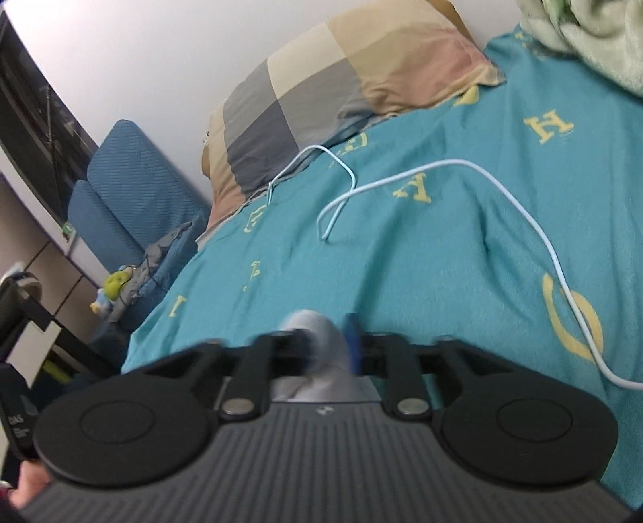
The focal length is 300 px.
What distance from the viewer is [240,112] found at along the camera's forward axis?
64.2cm

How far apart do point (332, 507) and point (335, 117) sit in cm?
55.4

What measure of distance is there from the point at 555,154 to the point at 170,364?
281 mm

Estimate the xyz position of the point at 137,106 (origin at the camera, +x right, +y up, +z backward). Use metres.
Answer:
(-0.695, 0.528, -0.842)

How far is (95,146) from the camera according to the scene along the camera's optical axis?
37.61 inches

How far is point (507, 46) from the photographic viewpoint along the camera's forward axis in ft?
1.176

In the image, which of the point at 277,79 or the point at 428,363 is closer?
the point at 428,363

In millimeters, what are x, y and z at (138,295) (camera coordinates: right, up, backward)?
(-555, -132, -753)

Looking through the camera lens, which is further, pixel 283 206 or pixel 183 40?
pixel 183 40

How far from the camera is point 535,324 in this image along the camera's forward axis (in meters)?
0.127

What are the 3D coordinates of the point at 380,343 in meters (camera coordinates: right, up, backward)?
(0.018, -0.031, -0.094)

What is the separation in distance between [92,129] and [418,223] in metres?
1.358

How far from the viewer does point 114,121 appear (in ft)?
2.891

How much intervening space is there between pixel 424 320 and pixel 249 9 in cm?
91.2

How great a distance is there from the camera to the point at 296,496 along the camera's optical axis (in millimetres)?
34

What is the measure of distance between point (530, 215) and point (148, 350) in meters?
0.515

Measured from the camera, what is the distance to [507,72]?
0.315 m

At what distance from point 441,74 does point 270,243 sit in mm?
383

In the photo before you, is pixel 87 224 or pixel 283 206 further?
pixel 87 224

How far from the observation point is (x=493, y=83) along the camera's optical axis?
0.327 meters

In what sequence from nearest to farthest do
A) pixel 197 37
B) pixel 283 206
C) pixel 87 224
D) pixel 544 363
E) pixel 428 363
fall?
pixel 428 363
pixel 544 363
pixel 283 206
pixel 197 37
pixel 87 224

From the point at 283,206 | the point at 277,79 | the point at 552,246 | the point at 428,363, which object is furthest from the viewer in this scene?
the point at 277,79

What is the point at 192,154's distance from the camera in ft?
3.125
